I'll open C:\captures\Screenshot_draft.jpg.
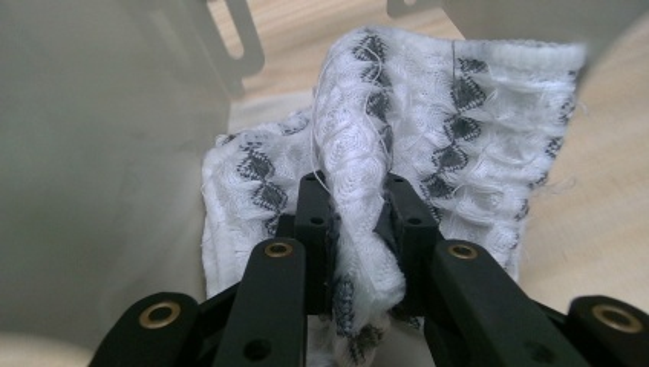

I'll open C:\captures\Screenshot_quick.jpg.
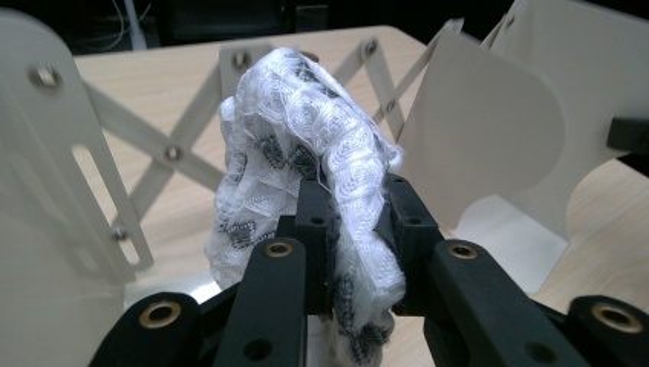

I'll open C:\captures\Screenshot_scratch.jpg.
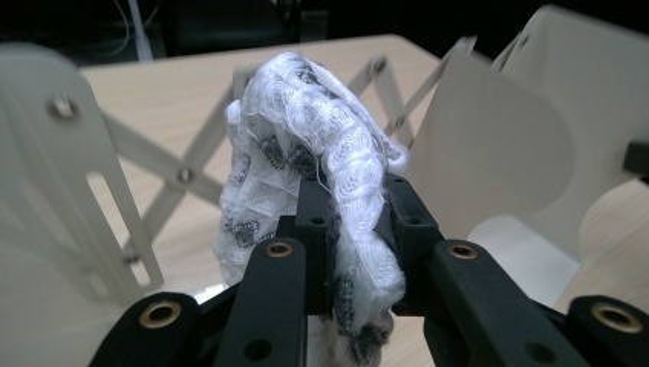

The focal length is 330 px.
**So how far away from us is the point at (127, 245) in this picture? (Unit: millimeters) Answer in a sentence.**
Measured from the camera, the point at (127, 245) is 180 mm away.

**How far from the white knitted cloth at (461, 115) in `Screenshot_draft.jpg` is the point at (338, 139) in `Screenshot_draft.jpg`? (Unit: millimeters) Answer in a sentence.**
The straight-line distance between the point at (338, 139) in `Screenshot_draft.jpg` and the white knitted cloth at (461, 115) in `Screenshot_draft.jpg` is 48 mm.

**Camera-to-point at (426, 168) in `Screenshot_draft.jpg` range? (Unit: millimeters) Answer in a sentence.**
The point at (426, 168) in `Screenshot_draft.jpg` sits 112 mm from the camera.

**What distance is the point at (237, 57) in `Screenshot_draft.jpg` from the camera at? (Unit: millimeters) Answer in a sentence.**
The point at (237, 57) in `Screenshot_draft.jpg` appears at a camera distance of 175 mm.

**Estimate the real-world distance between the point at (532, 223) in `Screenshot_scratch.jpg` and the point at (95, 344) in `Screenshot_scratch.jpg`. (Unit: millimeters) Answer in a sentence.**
Going straight from the point at (532, 223) in `Screenshot_scratch.jpg` to the point at (95, 344) in `Screenshot_scratch.jpg` covers 363 mm.

